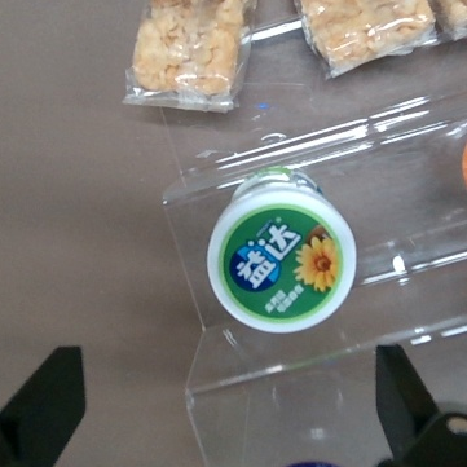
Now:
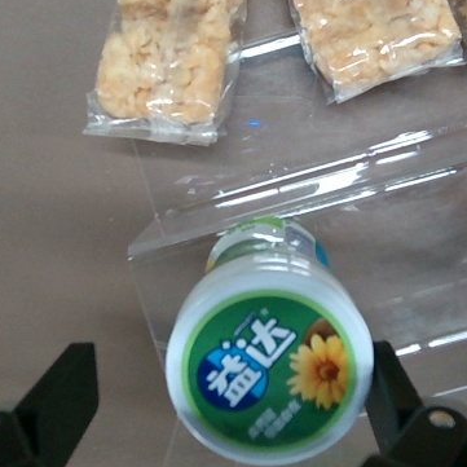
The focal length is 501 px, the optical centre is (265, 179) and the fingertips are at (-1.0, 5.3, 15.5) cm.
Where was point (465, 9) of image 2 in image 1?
out of view
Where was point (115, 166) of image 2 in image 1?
[145, 133]
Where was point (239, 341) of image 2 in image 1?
[260, 240]
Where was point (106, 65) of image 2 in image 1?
[141, 46]
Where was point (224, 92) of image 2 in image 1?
[238, 69]
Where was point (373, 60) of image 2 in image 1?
[362, 41]
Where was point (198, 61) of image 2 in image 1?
[217, 42]
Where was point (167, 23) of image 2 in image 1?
[190, 11]
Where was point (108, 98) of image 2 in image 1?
[142, 74]
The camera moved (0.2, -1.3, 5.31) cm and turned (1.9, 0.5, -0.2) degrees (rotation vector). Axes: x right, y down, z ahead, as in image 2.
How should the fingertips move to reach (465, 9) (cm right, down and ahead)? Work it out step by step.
In image 1: out of view, so can't triangulate
Depth ~ 24.5 cm
Right of the camera = (x - centre x) * depth / focal length = (465 - 265) * 24.5 / 501 = 9.8 cm
Down from the camera = (y - centre y) * depth / focal length = (9 - 179) * 24.5 / 501 = -8.3 cm
From the fingertips = (right, down, depth) - fingertips = (9.8, -8.3, 24.5) - (-1.0, 5.3, 15.5) = (10.8, -13.6, 9.0) cm
Between the fingers? no
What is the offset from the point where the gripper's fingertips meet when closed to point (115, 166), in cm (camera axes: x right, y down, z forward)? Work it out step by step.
In image 1: (145, 133)
Lens distortion: small
With the camera's turn undone = (145, 133) rotated by (-1.9, -0.5, 0.2) degrees = (141, 149)
Disparity in x = 141 - 115 = 26 px
Pixels from centre = 141 - 265 = -124 px
Depth = (focal length * move right - pixels from centre * move ahead) / disparity = (501 * 0.2 - (-124) * 5.31) / 26 = (100.2 - (-658.44)) / 26 = 758.64 / 26 = 29.2 cm
Right of the camera = (x - centre x) * depth / focal length = (115 - 265) * 29.2 / 501 = -8.7 cm
Down from the camera = (y - centre y) * depth / focal length = (166 - 179) * 29.2 / 501 = -0.8 cm
From the fingertips = (right, down, depth) - fingertips = (-8.7, -0.8, 29.2) - (-1.0, 5.3, 15.5) = (-7.7, -6.1, 13.7) cm
Between the fingers? no
